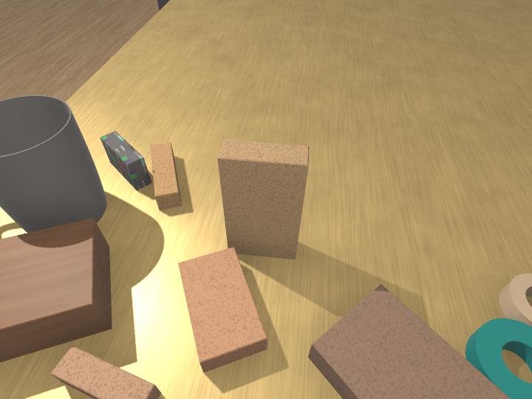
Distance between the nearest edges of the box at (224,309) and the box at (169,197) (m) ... 0.094 m
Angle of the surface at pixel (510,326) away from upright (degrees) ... 90 deg
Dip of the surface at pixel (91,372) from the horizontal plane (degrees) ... 0 deg
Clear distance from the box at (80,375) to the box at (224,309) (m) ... 0.034 m
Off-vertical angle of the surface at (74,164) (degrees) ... 1 deg
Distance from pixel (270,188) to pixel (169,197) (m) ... 0.156 m
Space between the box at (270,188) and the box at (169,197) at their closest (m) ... 0.075 m
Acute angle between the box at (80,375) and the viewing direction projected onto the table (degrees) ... 70 deg
